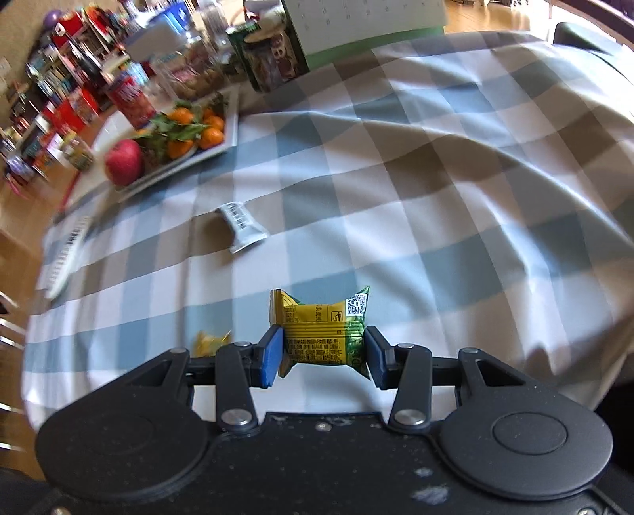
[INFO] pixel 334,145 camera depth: 36.0cm
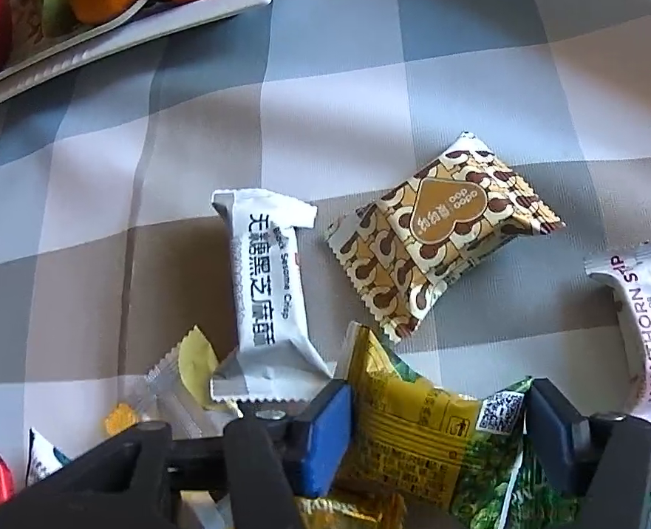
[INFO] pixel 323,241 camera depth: 20.4cm
